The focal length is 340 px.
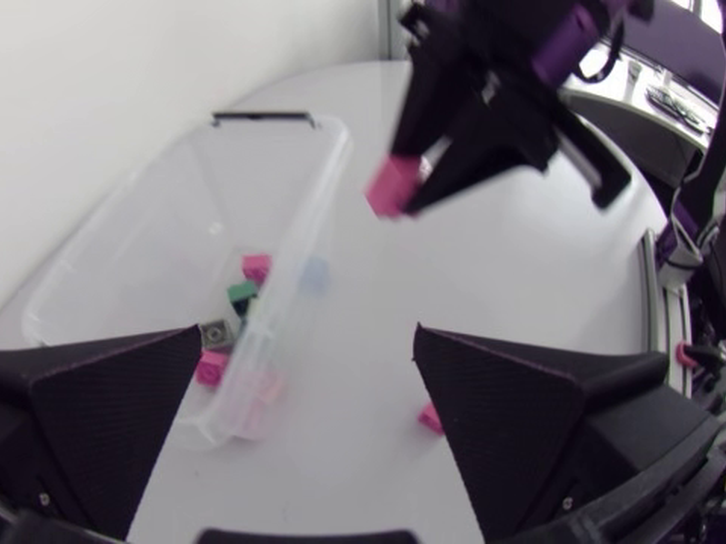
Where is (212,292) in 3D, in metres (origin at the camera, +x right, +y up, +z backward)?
(-0.182, -0.027, -0.389)

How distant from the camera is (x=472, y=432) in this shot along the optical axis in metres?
0.076

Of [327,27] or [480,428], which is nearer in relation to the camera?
[480,428]

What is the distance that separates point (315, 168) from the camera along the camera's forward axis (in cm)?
33.4

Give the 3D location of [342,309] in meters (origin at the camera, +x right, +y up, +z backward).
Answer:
(-0.022, -0.041, -0.380)

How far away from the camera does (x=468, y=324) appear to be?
368 mm

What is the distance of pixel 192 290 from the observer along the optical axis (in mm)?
370

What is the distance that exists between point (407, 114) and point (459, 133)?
0.038m

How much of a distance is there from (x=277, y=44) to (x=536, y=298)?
84.7 cm

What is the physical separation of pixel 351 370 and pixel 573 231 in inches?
15.26

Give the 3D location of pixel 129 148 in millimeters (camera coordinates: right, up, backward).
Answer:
(-439, 233, -511)

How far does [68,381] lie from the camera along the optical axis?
40 mm

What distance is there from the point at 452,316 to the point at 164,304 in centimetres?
31.6

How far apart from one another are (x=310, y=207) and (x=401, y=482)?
251mm

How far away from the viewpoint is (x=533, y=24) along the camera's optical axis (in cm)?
10.3

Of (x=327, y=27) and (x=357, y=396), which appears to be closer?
(x=357, y=396)

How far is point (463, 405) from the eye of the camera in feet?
0.261

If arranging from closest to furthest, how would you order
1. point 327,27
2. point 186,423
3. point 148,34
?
point 186,423
point 148,34
point 327,27

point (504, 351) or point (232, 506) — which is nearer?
point (504, 351)

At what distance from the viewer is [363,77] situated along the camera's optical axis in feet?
2.553

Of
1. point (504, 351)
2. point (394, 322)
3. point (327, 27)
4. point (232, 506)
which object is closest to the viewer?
point (504, 351)

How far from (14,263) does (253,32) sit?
2.426 ft

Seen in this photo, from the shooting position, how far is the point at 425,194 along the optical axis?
0.564 ft
